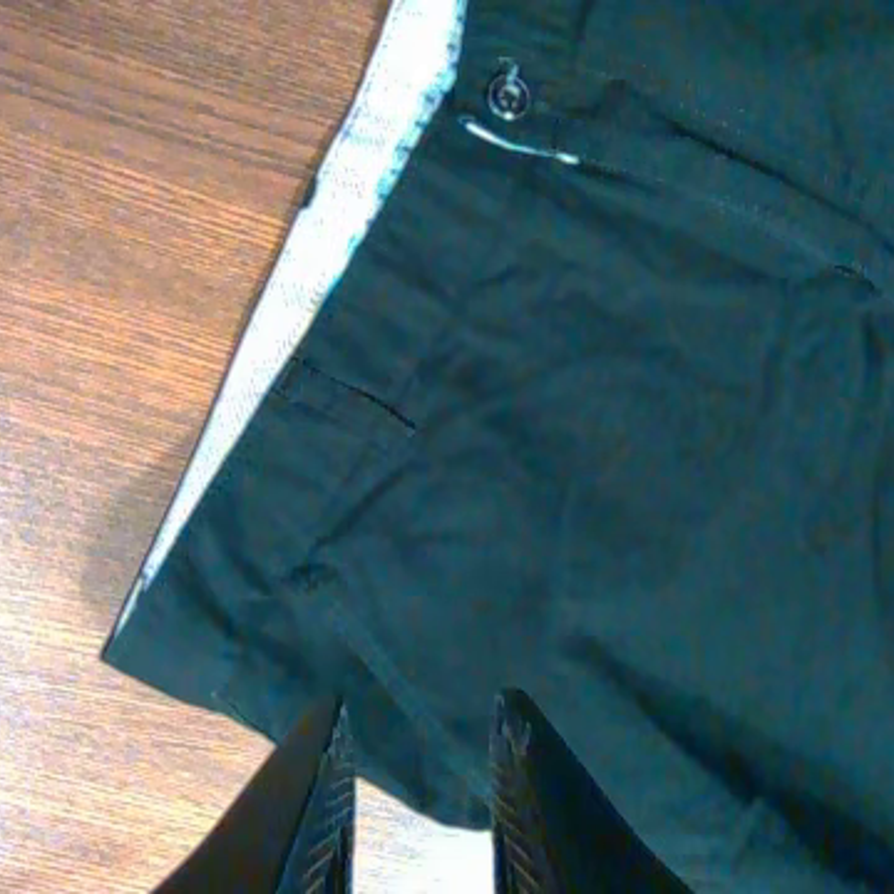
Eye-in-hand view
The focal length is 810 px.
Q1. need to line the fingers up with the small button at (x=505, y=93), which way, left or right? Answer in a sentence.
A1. Relative to the gripper, the small button at (x=505, y=93) is on the right.

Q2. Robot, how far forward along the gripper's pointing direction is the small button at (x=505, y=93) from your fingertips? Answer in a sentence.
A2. The approach depth from the fingertips to the small button at (x=505, y=93) is about 24.2 cm.

